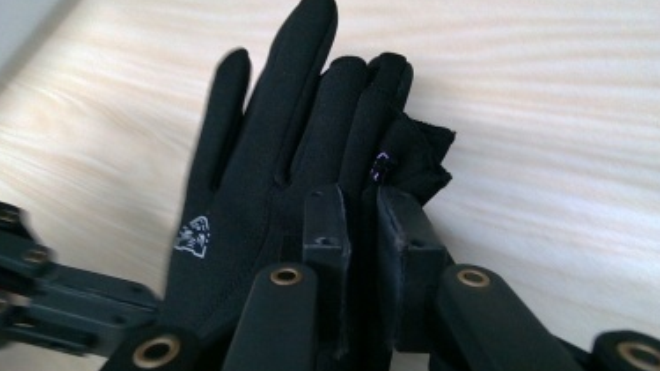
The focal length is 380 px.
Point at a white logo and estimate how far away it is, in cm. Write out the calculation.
Location: (192, 241)
Edge pixels: (189, 250), (201, 217)
Span in pixels = √((201 − 189)² + (250 − 217)²) = 35 px
True span ≈ 1.2 cm
Depth = focal length × true span ÷ span in pixels = 380 × 1.2 ÷ 35 = 13.0 cm
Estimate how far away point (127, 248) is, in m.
0.212
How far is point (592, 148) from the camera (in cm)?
14.9
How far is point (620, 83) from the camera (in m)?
0.155
